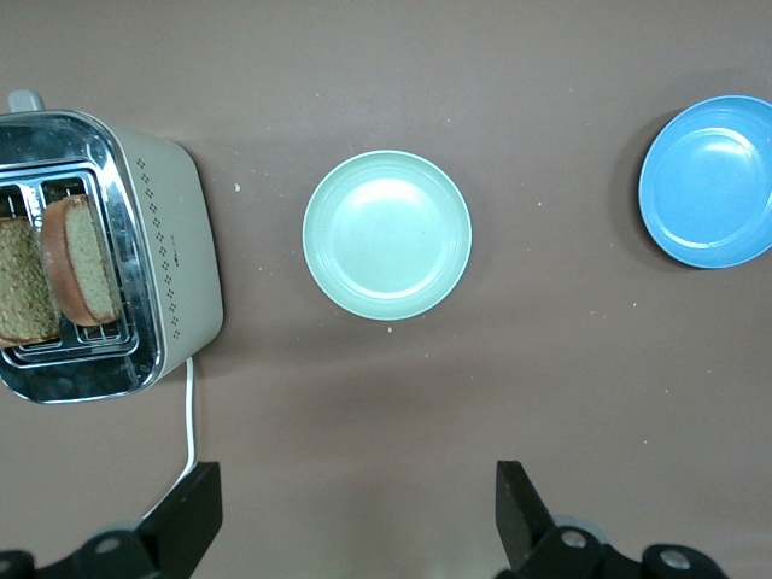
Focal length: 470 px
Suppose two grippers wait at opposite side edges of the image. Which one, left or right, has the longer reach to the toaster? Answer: Right
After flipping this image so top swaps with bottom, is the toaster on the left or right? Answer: Left
